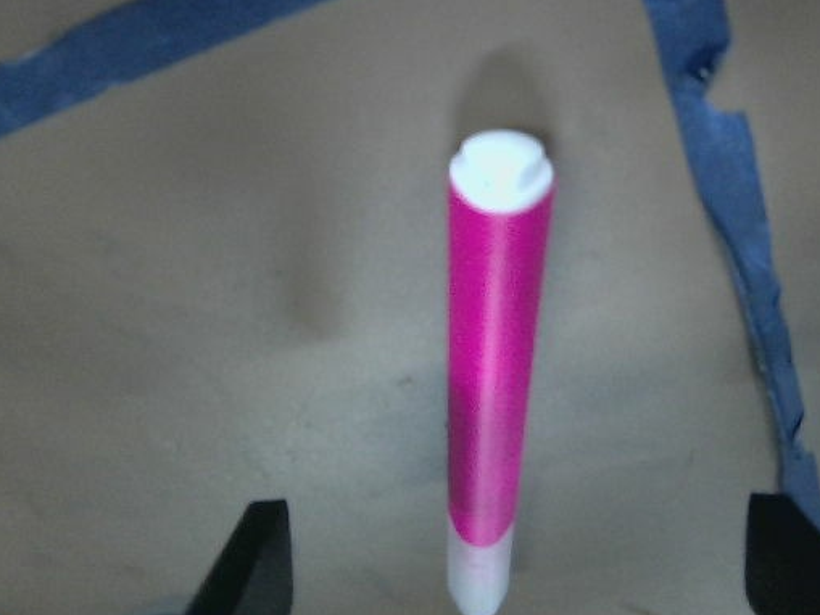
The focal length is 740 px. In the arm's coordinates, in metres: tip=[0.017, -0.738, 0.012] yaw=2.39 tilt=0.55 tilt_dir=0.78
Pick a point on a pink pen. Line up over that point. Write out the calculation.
Pink pen: at (500, 171)
Spot straight below the gripper: (515, 516)
Offset right in the image: about -0.004 m
Offset up in the image: about 0.088 m
Image right, in the arm's axes = (cos(yaw), sin(yaw)) = (cos(2.39), sin(2.39)) = (-0.731, 0.683)
Image up, in the arm's axes = (-sin(yaw), cos(yaw)) = (-0.683, -0.731)
Move = offset right * image right + offset up * image up = -0.004 * (-0.731, 0.683) + 0.088 * (-0.683, -0.731) = (-0.057, -0.067) m
Goal = tip + move = (0.017, -0.738) + (-0.057, -0.067) = (-0.040, -0.805) m
Distance to move = sqrt((-0.057)^2 + (-0.067)^2) = 0.088 m
Already lined up (within 0.02 m)? 0.088 >= 0.02, so no
